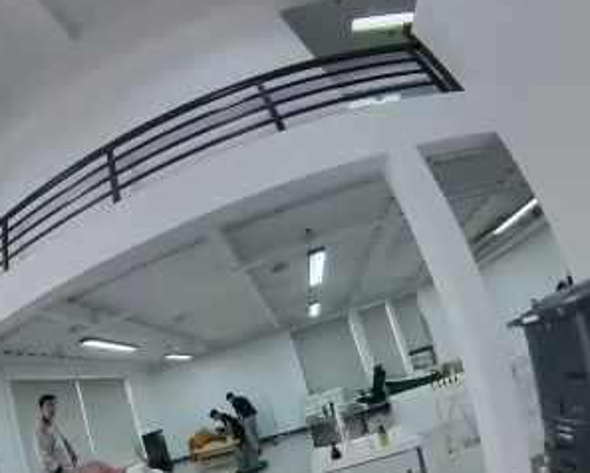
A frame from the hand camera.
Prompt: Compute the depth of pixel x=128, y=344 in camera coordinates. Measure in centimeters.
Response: Approximately 356.6 cm.

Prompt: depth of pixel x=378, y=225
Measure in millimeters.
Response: Approximately 3623 mm.

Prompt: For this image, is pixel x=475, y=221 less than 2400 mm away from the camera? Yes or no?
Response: No.

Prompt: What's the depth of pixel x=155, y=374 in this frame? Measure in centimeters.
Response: Approximately 474.5 cm.

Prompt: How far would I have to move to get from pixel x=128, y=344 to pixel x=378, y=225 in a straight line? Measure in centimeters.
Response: Approximately 362.0 cm.

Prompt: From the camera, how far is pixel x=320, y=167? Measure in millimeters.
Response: Approximately 2135 mm.

